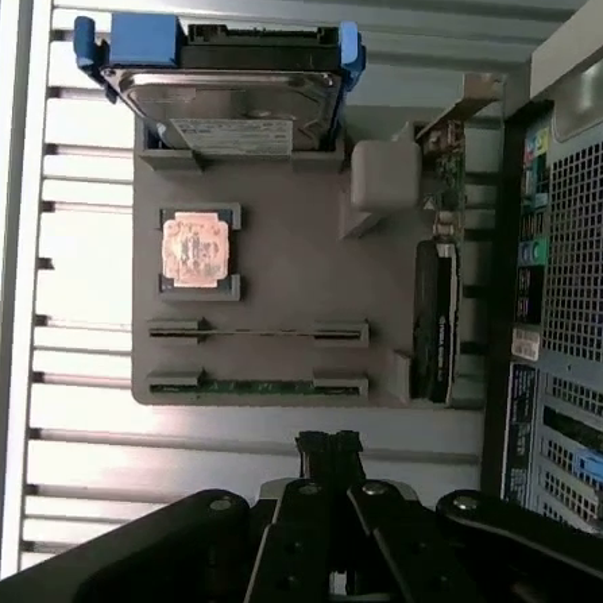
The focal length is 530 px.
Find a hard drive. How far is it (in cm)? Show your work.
Location: (215, 89)
Opposite edges: (97, 81), (347, 92)
Size in pixels = √((347 - 97)² + (92 - 81)²) = 250 px
True size ≈ 10.9 cm
Distance from the camera = focal length × true size / size in pixels = 530 × 10.9 / 250 = 23.1 cm
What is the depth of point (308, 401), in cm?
36.4
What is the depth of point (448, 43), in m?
0.369
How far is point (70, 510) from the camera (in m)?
0.372
